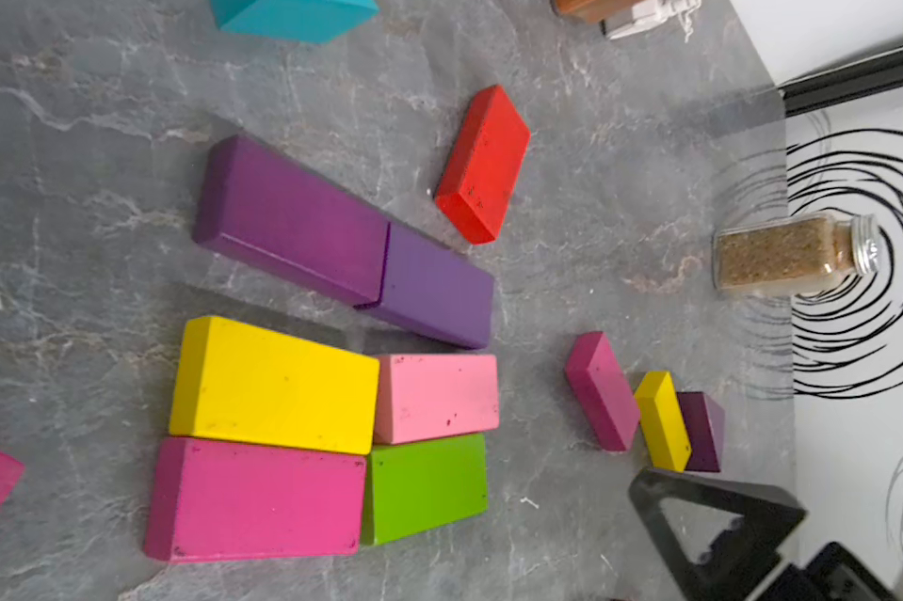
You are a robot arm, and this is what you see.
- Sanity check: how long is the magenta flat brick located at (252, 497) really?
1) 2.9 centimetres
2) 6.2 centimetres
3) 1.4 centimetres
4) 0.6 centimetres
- 2) 6.2 centimetres
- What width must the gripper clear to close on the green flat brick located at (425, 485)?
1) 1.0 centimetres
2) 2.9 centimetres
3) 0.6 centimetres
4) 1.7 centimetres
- 2) 2.9 centimetres
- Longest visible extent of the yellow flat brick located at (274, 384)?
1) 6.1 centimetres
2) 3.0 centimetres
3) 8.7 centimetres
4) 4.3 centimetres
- 1) 6.1 centimetres
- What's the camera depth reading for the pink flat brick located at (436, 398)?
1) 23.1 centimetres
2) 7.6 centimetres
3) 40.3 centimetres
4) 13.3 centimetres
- 1) 23.1 centimetres
